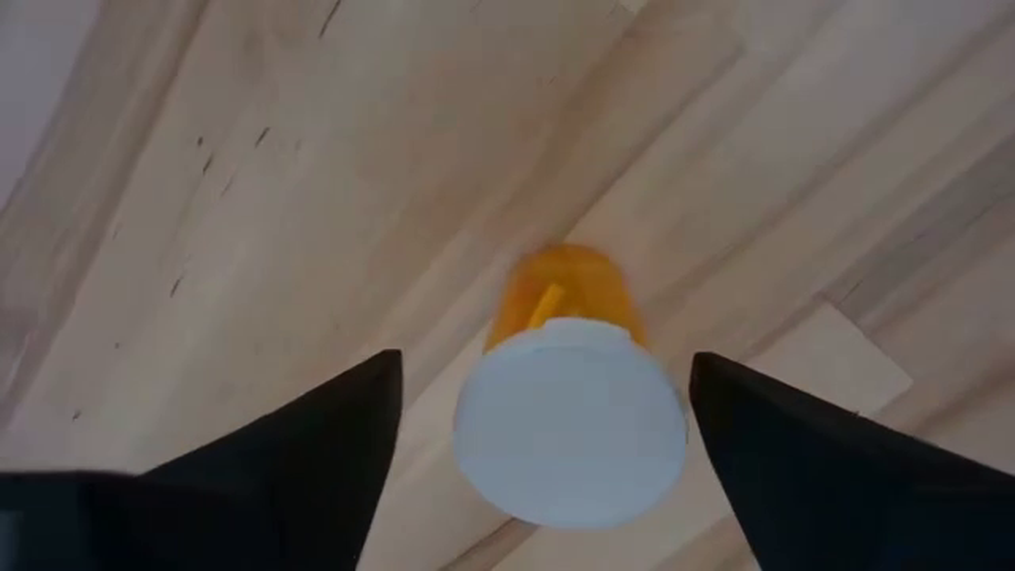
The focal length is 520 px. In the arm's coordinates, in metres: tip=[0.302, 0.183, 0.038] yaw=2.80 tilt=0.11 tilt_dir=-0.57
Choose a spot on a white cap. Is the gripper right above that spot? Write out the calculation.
White cap: at (568, 419)
Spot straight below the gripper: (558, 380)
Error right in the picture ≈ 0.002 m
Error up in the picture ≈ 0.002 m
Picture right, in the arm's axes = (cos(yaw), sin(yaw)) = (cos(2.80), sin(2.80)) = (-0.942, 0.335)
Picture up, in the arm's axes = (-sin(yaw), cos(yaw)) = (-0.335, -0.942)
Move = error right * picture right + error up * picture up = 0.002 * (-0.942, 0.335) + 0.002 * (-0.335, -0.942) = (-0.003, -0.001) m
New position = tip + move = (0.302, 0.183) + (-0.003, -0.001) = (0.299, 0.182) m
Length of the move = sqrt((-0.003)^2 + (-0.001)^2) = 0.003 m
Lined up (within 0.02 m)? 0.003 < 0.02, so yes
